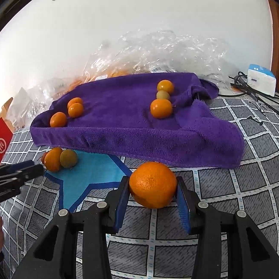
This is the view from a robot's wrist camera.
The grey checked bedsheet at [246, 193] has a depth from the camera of 9 cm.
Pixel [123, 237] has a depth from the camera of 9 cm.
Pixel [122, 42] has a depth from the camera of 33 cm.
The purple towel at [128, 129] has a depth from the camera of 14 cm.
